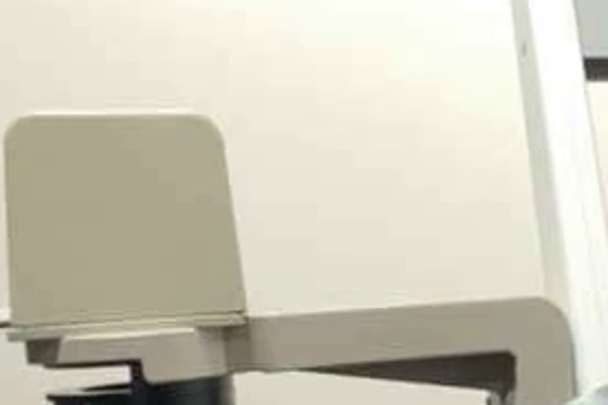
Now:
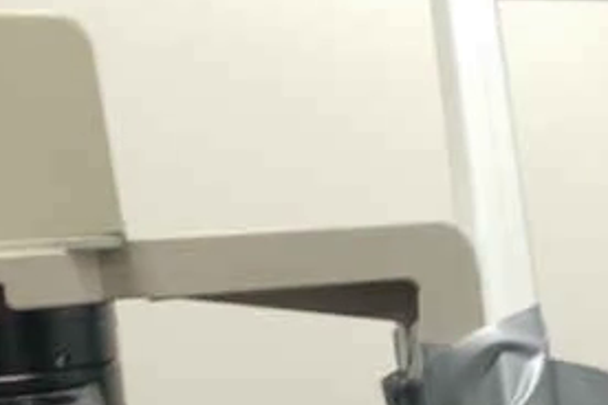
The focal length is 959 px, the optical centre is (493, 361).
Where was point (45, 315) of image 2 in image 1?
[175, 388]
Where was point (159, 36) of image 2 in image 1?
[240, 108]
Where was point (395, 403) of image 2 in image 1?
out of view
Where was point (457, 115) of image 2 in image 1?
[549, 194]
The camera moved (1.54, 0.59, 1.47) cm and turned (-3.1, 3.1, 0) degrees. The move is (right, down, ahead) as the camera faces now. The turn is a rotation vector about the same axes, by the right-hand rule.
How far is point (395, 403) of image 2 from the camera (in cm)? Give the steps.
In image 1: out of view, so can't triangulate
Depth by eye ≈ 35.9 cm
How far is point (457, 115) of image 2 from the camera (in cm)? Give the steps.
In image 1: (549, 194)
Lens distortion: small
With the camera's turn undone = (549, 194) rotated by (3.1, -3.1, 0) degrees = (497, 140)
Disparity in x = 497 - 457 = 40 px
Pixels from centre = 497 - 493 = 4 px
Depth = (focal length * move right - pixels from centre * move ahead) / disparity = (959 * 1.54 - 4 * 1.47) / 40 = (1476.86 - 5.88) / 40 = 1470.98 / 40 = 36.8 cm
